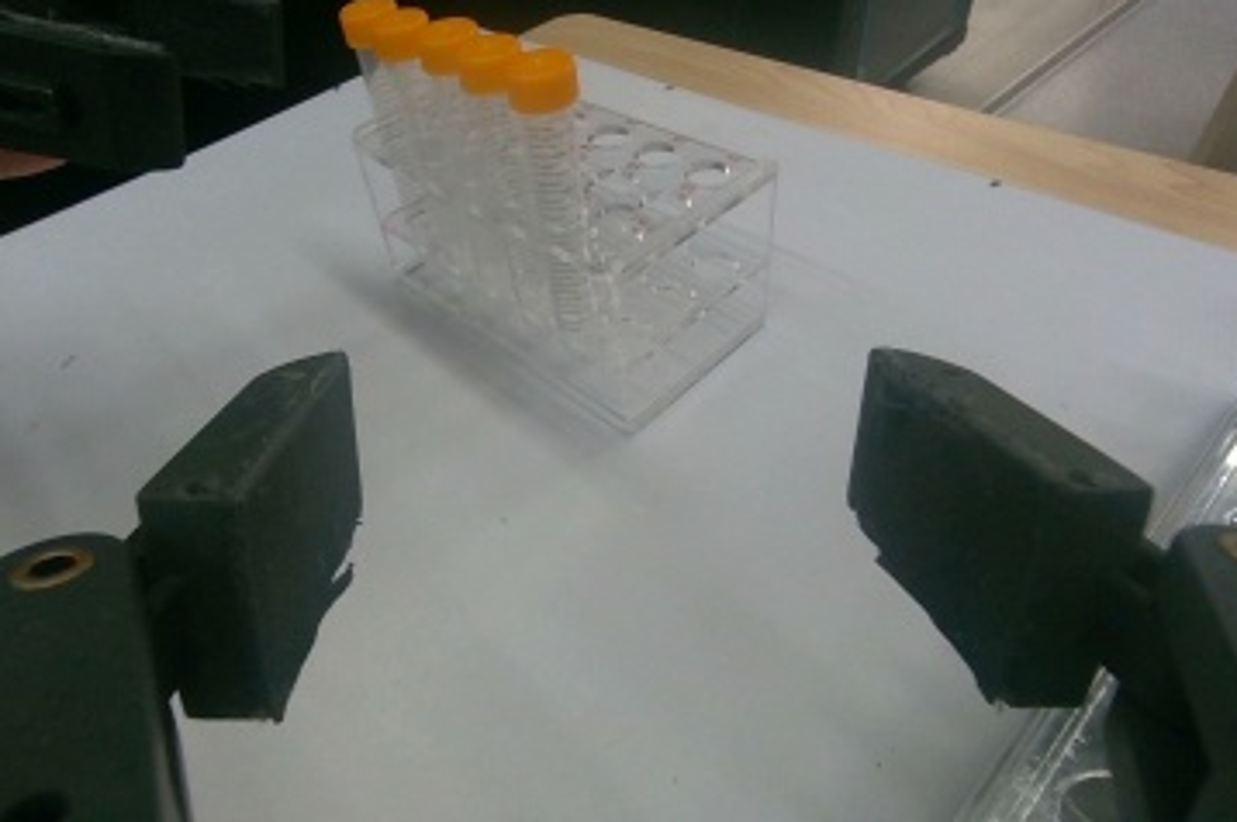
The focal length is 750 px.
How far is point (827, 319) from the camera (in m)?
0.30
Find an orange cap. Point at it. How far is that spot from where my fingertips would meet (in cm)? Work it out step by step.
Where the fingertips would meet: at (611, 451), depth ≈ 11.2 cm
Orange cap: at (544, 70), depth ≈ 21.4 cm
Ahead = object depth − fingertip depth = 21.4 − 11.2 = 10.2 cm
Right of the fingertips ≈ -1.1 cm
Down from the fingertips ≈ -10.3 cm
Distance = √(ahead² + right² + down²) = √(10.2² + (-1.1)² + (-10.3)²) = 14.5 cm
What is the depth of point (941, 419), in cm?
8.5
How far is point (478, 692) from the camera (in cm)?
21.6
